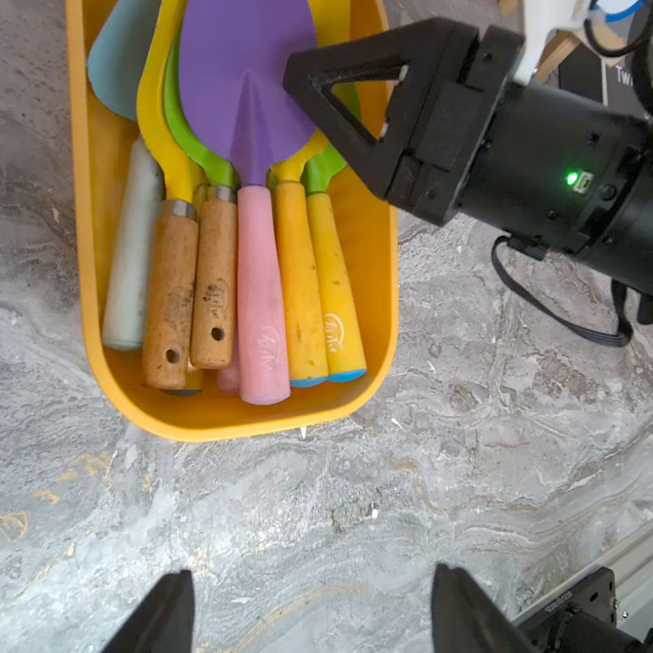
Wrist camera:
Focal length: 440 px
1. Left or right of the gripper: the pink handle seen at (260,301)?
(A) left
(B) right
(A)
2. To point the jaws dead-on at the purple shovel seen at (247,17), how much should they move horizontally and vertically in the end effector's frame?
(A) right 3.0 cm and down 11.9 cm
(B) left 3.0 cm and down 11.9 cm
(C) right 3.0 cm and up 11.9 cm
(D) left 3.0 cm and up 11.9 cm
(D)
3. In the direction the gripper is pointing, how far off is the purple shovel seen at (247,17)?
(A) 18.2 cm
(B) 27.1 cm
(A)
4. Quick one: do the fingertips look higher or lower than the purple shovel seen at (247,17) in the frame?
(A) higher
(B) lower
(B)
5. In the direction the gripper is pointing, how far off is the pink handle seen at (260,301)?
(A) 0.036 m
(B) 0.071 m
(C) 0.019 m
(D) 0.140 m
(D)
